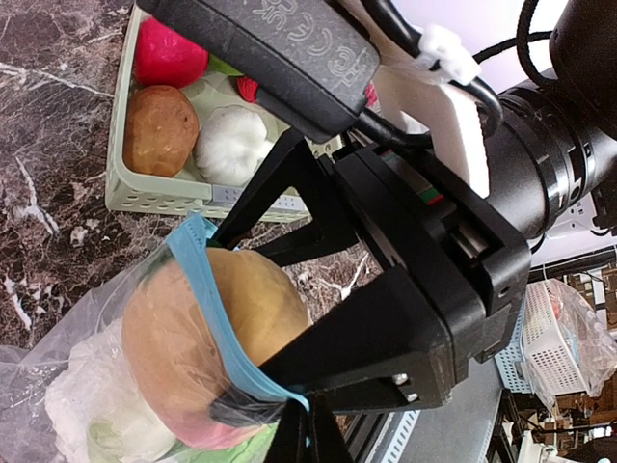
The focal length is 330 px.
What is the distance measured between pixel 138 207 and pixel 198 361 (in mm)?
174

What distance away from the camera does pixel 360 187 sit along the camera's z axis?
9.8 centimetres

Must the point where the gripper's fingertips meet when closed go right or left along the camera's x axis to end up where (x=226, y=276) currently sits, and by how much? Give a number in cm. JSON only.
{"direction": "left", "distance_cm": 2.9}

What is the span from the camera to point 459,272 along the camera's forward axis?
68 millimetres

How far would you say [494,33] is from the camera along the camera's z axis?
495 millimetres

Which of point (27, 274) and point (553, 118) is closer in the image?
point (553, 118)

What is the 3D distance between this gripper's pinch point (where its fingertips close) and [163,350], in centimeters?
5.1

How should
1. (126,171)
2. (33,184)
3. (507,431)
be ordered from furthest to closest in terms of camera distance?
(507,431) > (33,184) > (126,171)

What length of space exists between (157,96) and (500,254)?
0.809 feet

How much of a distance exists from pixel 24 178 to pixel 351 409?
0.858ft

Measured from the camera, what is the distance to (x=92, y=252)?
0.215 metres

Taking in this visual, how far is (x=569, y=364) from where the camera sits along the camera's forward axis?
529 mm

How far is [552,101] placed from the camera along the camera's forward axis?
94 mm

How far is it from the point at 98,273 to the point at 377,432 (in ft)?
1.194

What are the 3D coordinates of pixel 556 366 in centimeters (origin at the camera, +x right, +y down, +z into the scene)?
(58.8, 30.5, 55.6)

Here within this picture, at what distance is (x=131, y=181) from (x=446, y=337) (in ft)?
0.565

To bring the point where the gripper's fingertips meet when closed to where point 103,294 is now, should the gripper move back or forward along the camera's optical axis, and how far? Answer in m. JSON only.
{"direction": "forward", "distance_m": 0.110}

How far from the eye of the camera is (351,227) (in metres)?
0.162

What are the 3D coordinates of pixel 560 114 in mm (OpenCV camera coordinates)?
(97, -44, 91)

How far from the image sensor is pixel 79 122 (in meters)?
0.227

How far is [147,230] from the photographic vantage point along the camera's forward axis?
251mm

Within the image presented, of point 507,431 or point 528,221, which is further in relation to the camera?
point 507,431

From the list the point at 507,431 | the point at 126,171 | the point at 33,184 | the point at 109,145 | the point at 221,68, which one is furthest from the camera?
the point at 507,431

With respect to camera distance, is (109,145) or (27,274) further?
(109,145)

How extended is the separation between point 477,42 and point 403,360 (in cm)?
70.0

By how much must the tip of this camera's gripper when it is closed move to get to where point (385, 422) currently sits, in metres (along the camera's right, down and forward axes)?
(0.108, 0.192, 0.280)

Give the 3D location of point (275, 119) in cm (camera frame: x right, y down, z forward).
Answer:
(-3.0, -13.5, 37.9)
